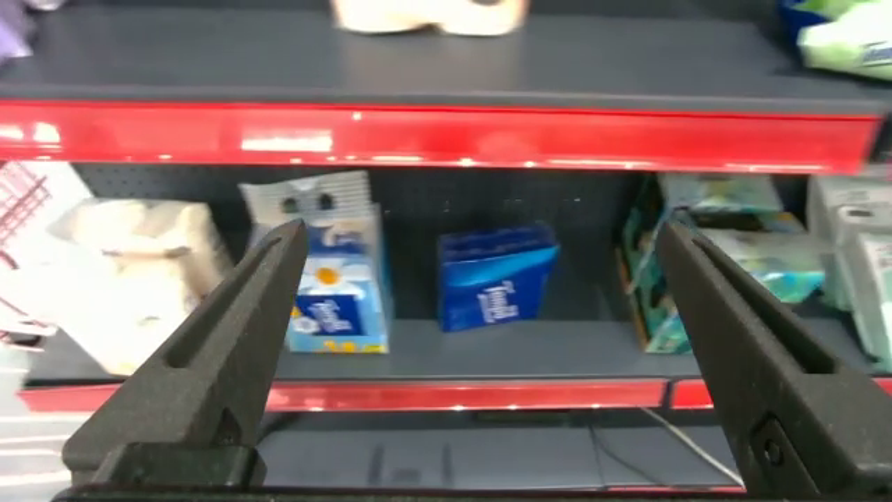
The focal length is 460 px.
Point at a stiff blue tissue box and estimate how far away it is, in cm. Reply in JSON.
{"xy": [496, 262], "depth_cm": 56.8}
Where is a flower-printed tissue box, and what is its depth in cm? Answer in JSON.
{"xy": [342, 313], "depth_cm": 56.9}
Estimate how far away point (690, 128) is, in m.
0.31
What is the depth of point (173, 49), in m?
0.35
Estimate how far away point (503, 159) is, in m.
0.31
